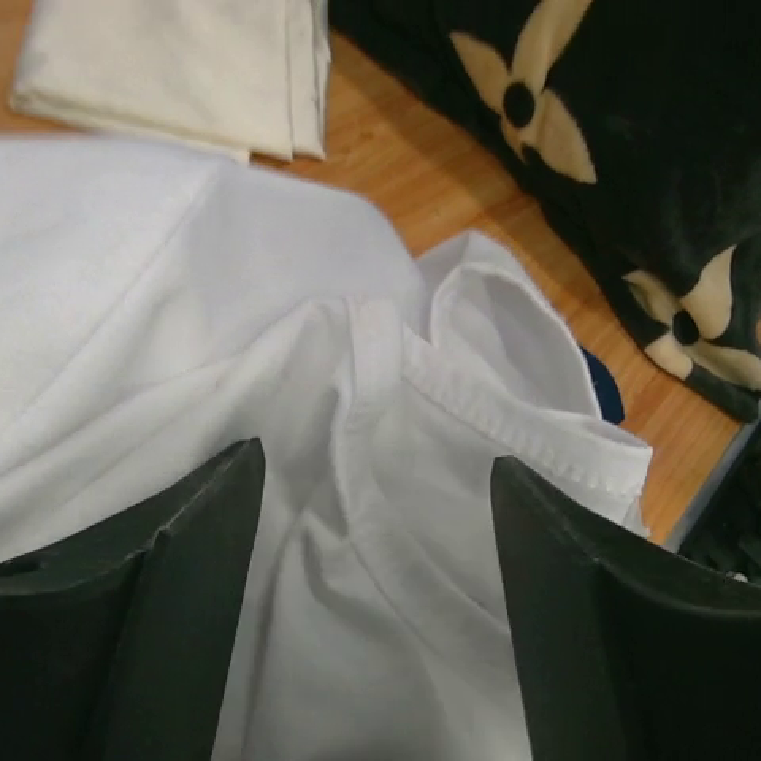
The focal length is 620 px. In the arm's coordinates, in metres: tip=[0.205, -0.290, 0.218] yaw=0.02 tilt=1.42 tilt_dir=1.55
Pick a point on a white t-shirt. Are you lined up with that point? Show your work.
White t-shirt: pixel (99, 317)
Going straight down, the gripper lands at: (374, 463)
Offset right in the picture ≈ -0.063 m
Offset up in the picture ≈ 0.010 m
Picture right, in the arm's axes = (cos(yaw), sin(yaw)) = (cos(0.02), sin(0.02)) = (1.000, 0.020)
Picture up, in the arm's axes = (-sin(yaw), cos(yaw)) = (-0.020, 1.000)
Move = offset right × picture right + offset up × picture up = -0.063 × (1.000, 0.020) + 0.010 × (-0.020, 1.000) = (-0.063, 0.009) m
Target = tip + move = (0.205, -0.290) + (-0.063, 0.009) = (0.142, -0.281) m
Distance to move = √((-0.063)² + 0.009²) = 0.064 m
Lined up (within 0.02 m)? 0.064 ≥ 0.02, so no
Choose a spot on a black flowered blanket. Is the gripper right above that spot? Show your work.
Black flowered blanket: pixel (606, 95)
Going straight down, the gripper lands at: (374, 463)
Offset right in the picture ≈ 0.165 m
Offset up in the picture ≈ 0.310 m
Picture right, in the arm's axes = (cos(yaw), sin(yaw)) = (cos(0.02), sin(0.02)) = (1.000, 0.020)
Picture up, in the arm's axes = (-sin(yaw), cos(yaw)) = (-0.020, 1.000)
Move = offset right × picture right + offset up × picture up = 0.165 × (1.000, 0.020) + 0.310 × (-0.020, 1.000) = (0.159, 0.313) m
Target = tip + move = (0.205, -0.290) + (0.159, 0.313) = (0.364, 0.023) m
Distance to move = √(0.159² + 0.313²) = 0.351 m
Lined up (within 0.02 m)? 0.351 ≥ 0.02, so no
